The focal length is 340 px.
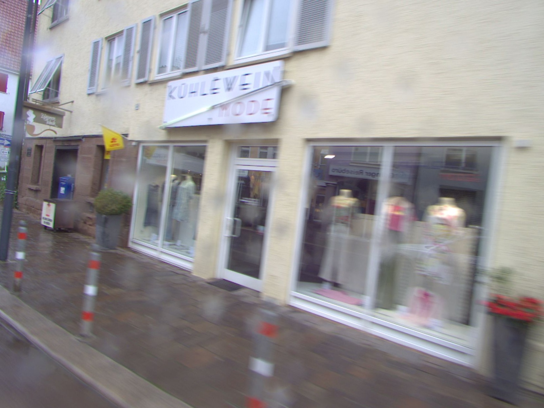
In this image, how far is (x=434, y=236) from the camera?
4.09 metres

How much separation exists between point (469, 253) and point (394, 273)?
1.01m

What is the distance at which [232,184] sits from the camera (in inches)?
242

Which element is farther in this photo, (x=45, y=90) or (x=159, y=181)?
(x=45, y=90)

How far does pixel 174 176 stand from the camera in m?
8.10

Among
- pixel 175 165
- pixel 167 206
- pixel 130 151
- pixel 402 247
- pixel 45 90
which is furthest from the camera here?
pixel 45 90

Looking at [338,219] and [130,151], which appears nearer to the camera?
[338,219]

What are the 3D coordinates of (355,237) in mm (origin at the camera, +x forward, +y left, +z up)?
(5328, -1355, -515)

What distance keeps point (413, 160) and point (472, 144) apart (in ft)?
4.14

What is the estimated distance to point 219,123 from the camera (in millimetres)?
5845

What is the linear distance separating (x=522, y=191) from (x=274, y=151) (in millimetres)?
4266

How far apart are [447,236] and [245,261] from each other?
5.07m

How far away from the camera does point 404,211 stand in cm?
447

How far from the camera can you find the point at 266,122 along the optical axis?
5.23 meters

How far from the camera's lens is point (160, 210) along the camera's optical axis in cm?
833

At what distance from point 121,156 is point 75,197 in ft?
8.60

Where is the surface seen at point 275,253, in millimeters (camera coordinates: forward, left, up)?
(5081, -57, -719)

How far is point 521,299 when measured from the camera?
119 inches

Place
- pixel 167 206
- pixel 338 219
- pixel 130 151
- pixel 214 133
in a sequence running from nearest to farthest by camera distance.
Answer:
1. pixel 338 219
2. pixel 214 133
3. pixel 167 206
4. pixel 130 151

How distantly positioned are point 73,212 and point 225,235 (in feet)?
17.9

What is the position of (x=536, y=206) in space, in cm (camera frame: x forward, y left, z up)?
(309, -257, -2)

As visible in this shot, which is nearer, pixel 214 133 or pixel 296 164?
pixel 296 164

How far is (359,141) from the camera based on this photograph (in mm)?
4447
